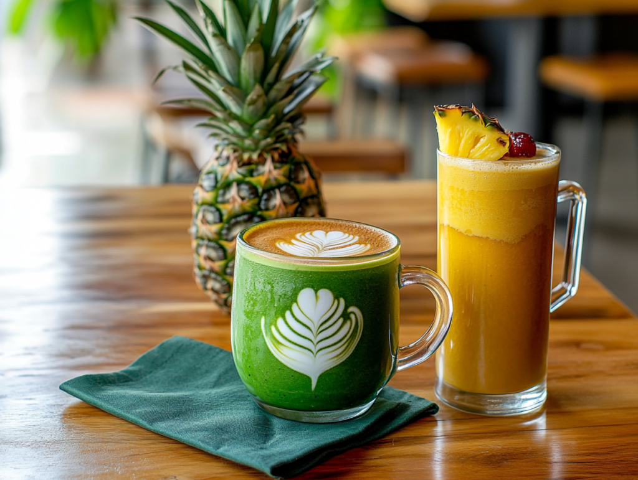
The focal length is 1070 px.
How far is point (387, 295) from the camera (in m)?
0.59
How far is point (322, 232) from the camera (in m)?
0.62
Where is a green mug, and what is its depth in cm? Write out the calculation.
Pixel: (324, 316)
Opposite edges: (292, 419), (353, 222)
Apparent size = sqrt((353 - 292)^2 + (419 - 222)^2) = 206 px
Real size ≈ 11.2 cm
Distance from the camera = focal length * real size / apparent size = 1070 * 11.2 / 206 = 58.2 cm
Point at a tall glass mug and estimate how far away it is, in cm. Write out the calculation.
Pixel: (502, 277)
Opposite edges: (490, 413), (511, 160)
Apparent size = sqrt((511 - 490)^2 + (413 - 160)^2) = 254 px
Real size ≈ 14.5 cm
Distance from the camera = focal length * real size / apparent size = 1070 * 14.5 / 254 = 61.1 cm
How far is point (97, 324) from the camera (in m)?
0.75
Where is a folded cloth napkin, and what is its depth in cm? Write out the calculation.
Pixel: (228, 410)
Opposite edges: (65, 382), (437, 410)
Apparent size = sqrt((437 - 65)^2 + (410 - 382)^2) = 373 px
Real size ≈ 21.2 cm
Distance from the camera = focal length * real size / apparent size = 1070 * 21.2 / 373 = 60.8 cm
